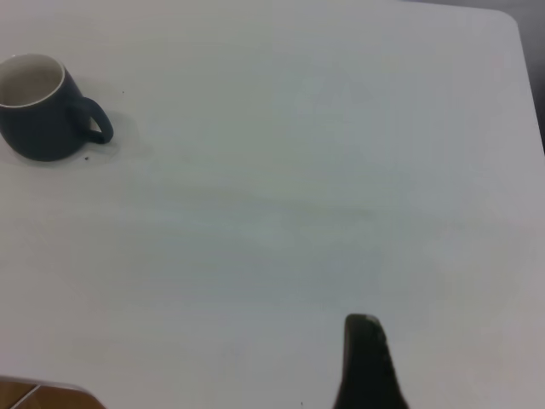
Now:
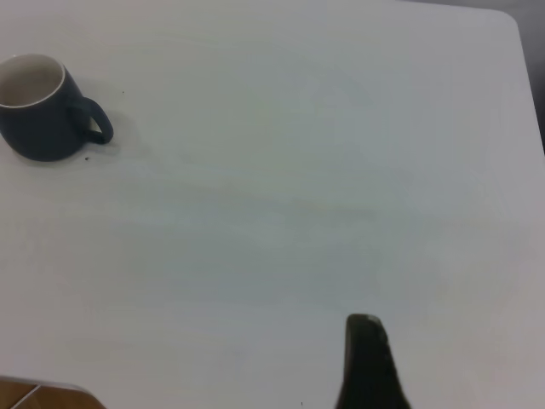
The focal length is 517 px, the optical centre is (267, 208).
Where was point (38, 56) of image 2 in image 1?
[38, 56]
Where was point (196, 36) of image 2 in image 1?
[195, 35]
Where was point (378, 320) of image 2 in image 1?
[377, 320]
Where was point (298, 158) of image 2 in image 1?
[297, 157]
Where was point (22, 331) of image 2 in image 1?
[22, 331]
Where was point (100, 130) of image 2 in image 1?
[99, 130]
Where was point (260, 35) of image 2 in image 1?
[259, 35]
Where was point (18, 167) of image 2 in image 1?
[18, 167]
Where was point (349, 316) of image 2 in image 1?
[348, 316]
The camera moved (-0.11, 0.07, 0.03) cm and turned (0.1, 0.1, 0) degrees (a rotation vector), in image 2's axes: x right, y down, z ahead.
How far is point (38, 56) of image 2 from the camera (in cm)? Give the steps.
In image 1: (38, 56)
Lens distortion: small
With the camera's turn undone = (38, 56) rotated by (-0.1, -0.1, 0) degrees = (37, 57)
Disparity in x = 37 - 38 = -1 px, too small to triangulate
Estimated depth ≈ 52.1 cm
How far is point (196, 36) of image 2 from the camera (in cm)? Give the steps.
In image 1: (195, 35)
Lens distortion: small
With the camera's turn undone = (195, 35) rotated by (-0.1, -0.1, 0) degrees = (194, 36)
Disparity in x = 194 - 196 = -2 px, too small to triangulate
Estimated depth ≈ 65.7 cm
